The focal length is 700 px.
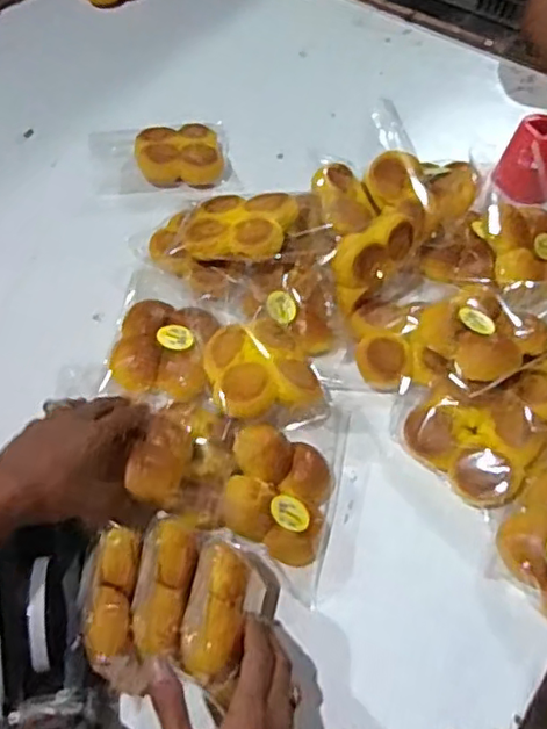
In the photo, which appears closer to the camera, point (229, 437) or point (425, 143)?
point (229, 437)

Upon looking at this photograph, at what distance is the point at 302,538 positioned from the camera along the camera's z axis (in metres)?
0.672

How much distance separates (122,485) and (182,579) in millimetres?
89

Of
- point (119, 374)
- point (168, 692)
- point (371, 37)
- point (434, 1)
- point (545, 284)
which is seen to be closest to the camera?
point (168, 692)

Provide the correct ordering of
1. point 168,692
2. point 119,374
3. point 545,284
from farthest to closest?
point 545,284 → point 119,374 → point 168,692

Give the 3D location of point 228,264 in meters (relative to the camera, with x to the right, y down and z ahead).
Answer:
(-0.054, -0.118, 0.799)

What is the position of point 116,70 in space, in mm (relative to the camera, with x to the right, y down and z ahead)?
(-255, -480, 1075)

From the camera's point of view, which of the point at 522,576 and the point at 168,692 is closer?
the point at 168,692

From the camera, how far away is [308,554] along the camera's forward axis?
0.670m

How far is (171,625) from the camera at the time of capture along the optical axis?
56.9 centimetres

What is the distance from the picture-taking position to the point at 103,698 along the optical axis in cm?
60.4

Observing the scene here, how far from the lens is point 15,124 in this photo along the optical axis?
3.159ft

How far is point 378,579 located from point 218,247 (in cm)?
37.0

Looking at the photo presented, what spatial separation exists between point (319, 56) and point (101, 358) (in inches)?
26.56

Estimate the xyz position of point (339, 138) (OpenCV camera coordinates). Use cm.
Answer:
(9.3, -32.9, 100.0)

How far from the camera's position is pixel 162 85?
3.474ft

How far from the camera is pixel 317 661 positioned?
2.129ft

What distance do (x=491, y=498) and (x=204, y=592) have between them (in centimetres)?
29.3

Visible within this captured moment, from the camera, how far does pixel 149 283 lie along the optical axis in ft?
2.693

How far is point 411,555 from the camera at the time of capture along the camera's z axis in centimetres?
70.3

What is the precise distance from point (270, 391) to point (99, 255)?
0.307 m

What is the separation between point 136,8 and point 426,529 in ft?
3.248

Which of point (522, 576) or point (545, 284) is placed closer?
point (522, 576)
